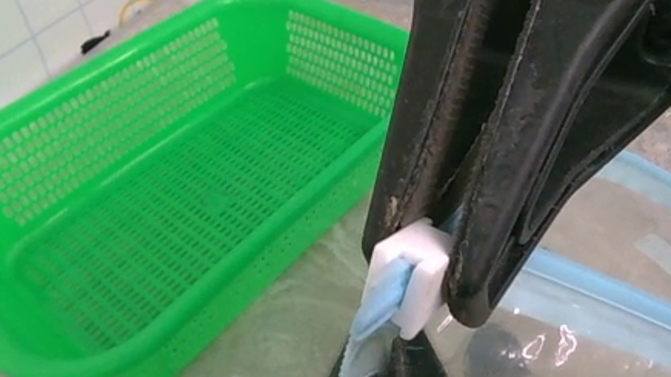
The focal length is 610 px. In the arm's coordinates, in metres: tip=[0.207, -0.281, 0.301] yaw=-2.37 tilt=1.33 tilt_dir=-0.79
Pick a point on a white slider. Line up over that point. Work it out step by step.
White slider: pixel (416, 283)
Spot straight below the gripper: (388, 350)
Error right in the image ~ 0.004 m
Error up in the image ~ -0.003 m
Image right, in the arm's axes = (cos(yaw), sin(yaw)) = (cos(-2.37), sin(-2.37)) = (-0.717, -0.697)
Image up, in the arm's axes = (-sin(yaw), cos(yaw)) = (0.697, -0.717)
Move = error right * image right + error up * image up = 0.004 * (-0.717, -0.697) + (-0.003) * (0.697, -0.717) = (-0.005, -0.001) m
Target = tip + move = (0.207, -0.281) + (-0.005, -0.001) = (0.202, -0.282) m
Length of the move = sqrt((-0.005)**2 + (-0.001)**2) = 0.005 m
Already lined up (within 0.02 m)? 0.005 < 0.02, so yes
